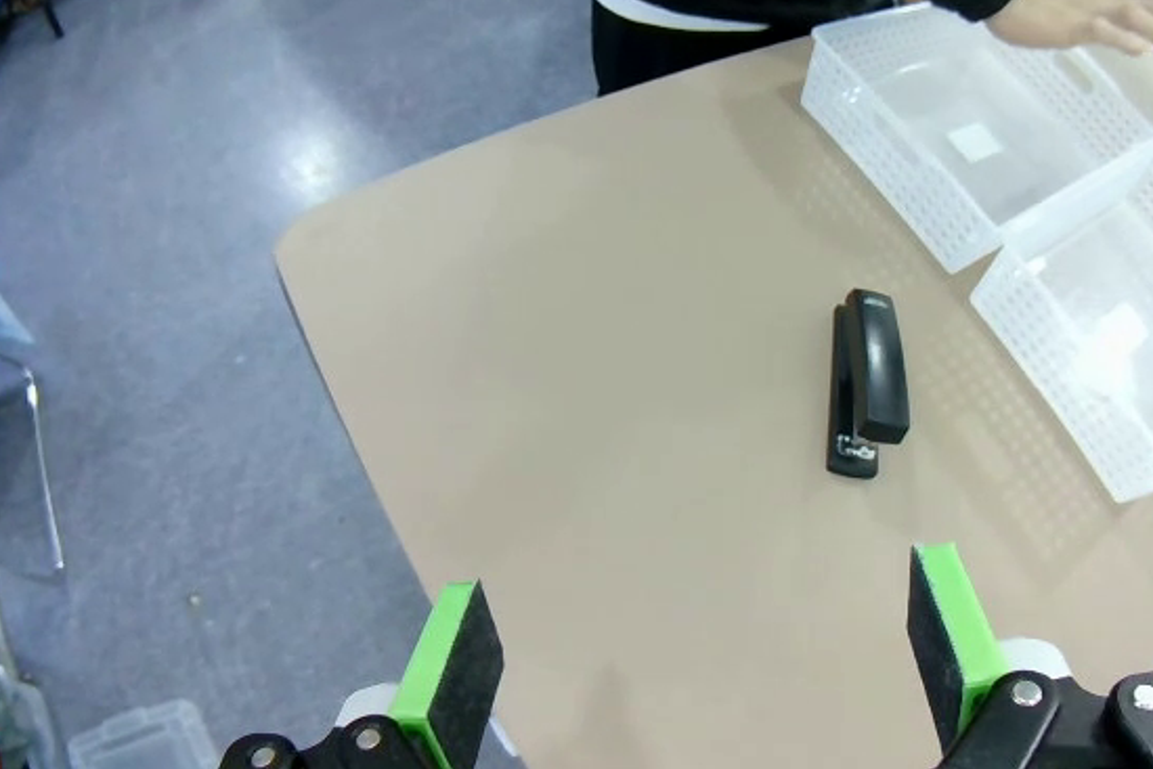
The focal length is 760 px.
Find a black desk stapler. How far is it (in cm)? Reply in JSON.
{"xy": [871, 394], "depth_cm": 42.1}
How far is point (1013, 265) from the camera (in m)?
0.47
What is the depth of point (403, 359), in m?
0.45
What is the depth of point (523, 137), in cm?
54.3
